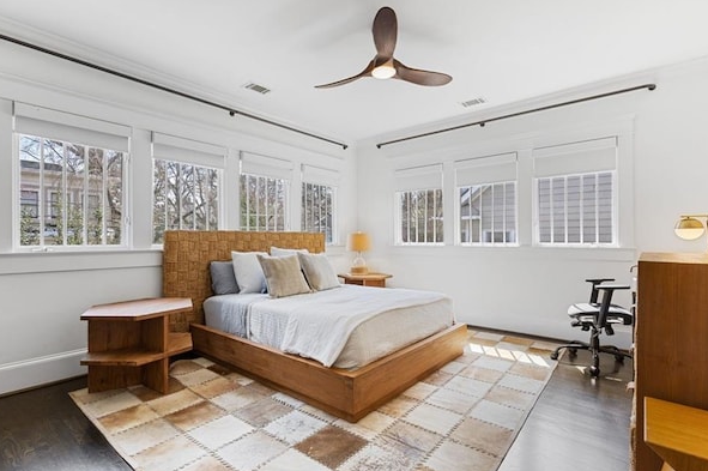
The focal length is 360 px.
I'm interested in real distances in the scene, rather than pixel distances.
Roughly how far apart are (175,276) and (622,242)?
4.55 m

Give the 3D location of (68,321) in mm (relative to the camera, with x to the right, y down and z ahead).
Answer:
(-2366, 715, 2908)

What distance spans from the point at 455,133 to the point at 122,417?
4632 mm

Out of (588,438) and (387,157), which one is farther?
(387,157)

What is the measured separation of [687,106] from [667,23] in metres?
1.14

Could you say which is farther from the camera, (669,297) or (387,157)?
(387,157)

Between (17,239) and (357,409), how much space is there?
2859 millimetres

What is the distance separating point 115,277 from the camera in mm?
3171

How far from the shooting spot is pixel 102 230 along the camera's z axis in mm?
3169

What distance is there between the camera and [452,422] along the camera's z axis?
7.46ft

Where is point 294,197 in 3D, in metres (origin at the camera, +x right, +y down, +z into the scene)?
(-0.83, -0.53, 4.91)

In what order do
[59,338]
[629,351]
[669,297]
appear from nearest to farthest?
[669,297] → [59,338] → [629,351]

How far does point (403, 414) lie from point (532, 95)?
143 inches

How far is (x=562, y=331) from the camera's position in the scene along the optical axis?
404 cm

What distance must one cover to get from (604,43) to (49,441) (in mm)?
4773

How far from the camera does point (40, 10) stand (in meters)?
2.45

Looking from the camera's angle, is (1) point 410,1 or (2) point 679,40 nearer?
(1) point 410,1

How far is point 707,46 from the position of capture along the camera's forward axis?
303 centimetres

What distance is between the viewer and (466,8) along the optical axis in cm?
248

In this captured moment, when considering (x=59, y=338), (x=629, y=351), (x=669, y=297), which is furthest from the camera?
(x=629, y=351)

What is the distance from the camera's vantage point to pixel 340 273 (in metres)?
5.48

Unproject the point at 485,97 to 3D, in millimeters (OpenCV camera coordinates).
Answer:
(1507, -1580, 4091)

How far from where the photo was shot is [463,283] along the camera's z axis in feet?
15.7
